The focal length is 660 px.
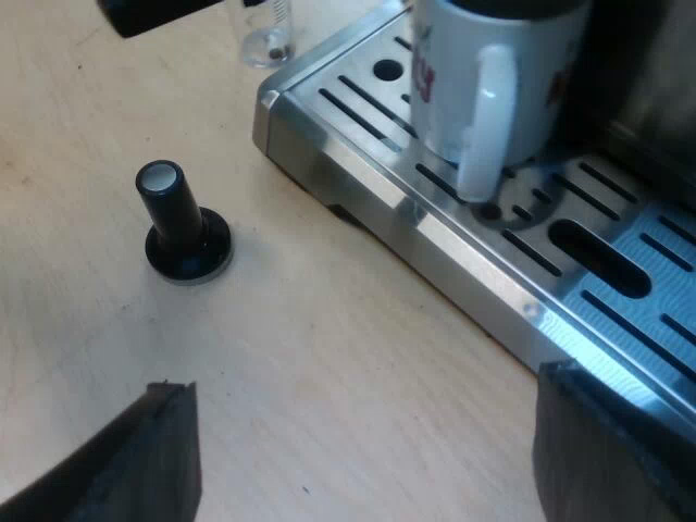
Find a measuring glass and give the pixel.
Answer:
(266,38)

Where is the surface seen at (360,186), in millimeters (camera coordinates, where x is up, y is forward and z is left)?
(48, 367, -2)

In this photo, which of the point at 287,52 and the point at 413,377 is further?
the point at 287,52

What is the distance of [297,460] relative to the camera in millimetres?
337

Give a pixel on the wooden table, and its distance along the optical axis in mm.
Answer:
(326,359), 365 mm

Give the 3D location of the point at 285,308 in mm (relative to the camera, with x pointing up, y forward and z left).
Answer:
(-20, 382, 42)

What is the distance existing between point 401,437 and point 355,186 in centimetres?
13.9

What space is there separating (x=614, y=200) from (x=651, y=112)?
5.0 cm

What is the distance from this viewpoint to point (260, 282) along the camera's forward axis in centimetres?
39.2

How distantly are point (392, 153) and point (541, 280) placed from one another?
108mm

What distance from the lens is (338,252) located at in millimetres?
401

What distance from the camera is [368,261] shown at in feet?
1.304

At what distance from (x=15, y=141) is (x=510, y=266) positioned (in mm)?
341

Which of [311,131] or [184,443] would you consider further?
[311,131]

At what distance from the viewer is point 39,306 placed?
38.6 cm

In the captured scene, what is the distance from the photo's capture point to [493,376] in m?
0.358

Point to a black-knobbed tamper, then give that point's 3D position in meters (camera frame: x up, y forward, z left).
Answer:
(183, 228), at (0.025, 0.371, 0.097)

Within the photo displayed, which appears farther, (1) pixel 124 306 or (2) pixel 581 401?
(1) pixel 124 306

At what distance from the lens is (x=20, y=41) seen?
50.5 centimetres

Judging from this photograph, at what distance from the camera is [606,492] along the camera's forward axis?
89 mm
